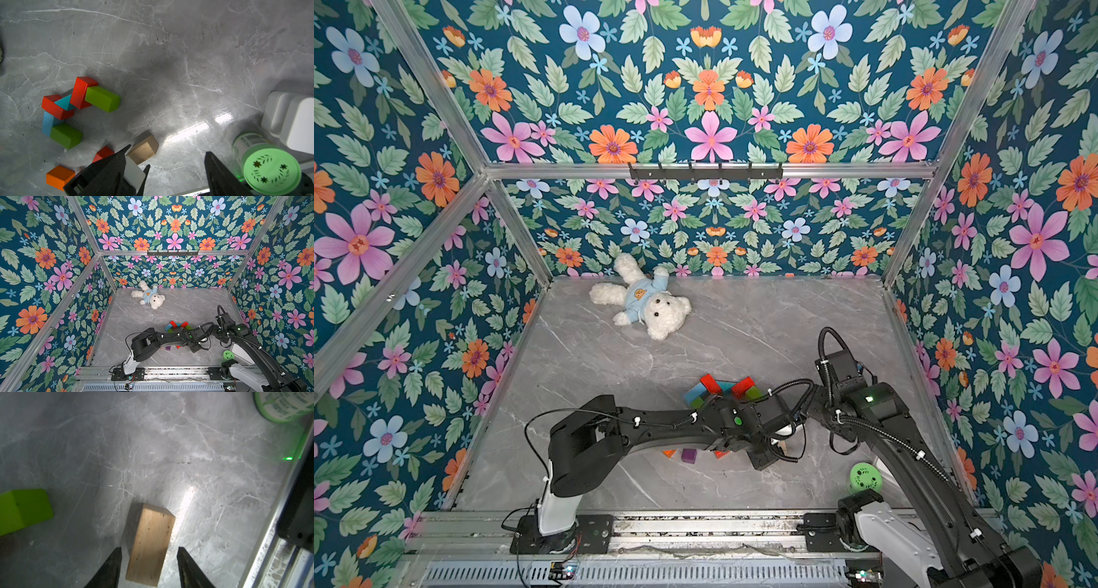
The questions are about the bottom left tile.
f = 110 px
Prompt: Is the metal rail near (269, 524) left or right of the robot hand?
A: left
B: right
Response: B

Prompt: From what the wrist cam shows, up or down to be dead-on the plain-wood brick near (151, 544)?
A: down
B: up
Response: B

